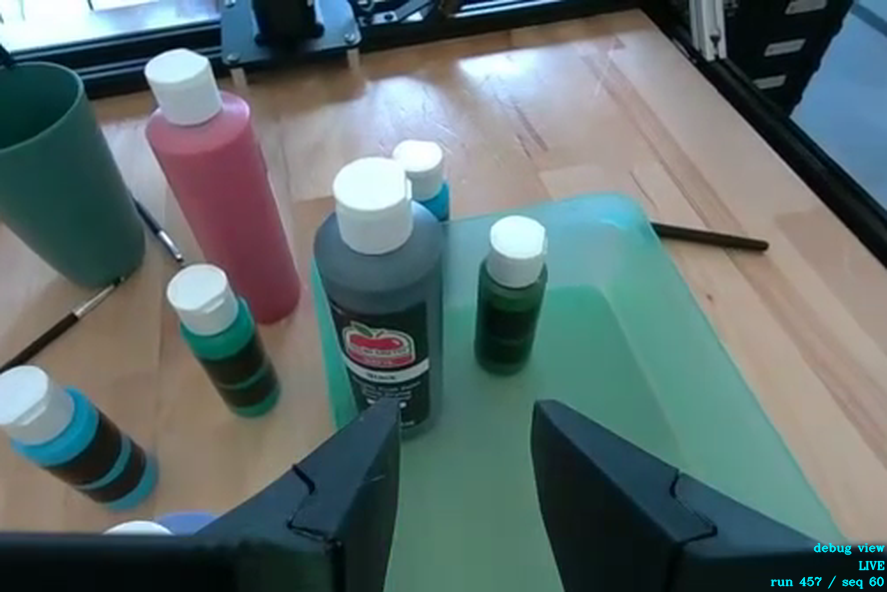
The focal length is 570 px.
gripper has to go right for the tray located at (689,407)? yes
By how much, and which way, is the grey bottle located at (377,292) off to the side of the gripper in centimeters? left by 2.3
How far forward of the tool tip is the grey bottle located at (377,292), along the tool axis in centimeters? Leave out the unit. 10.3
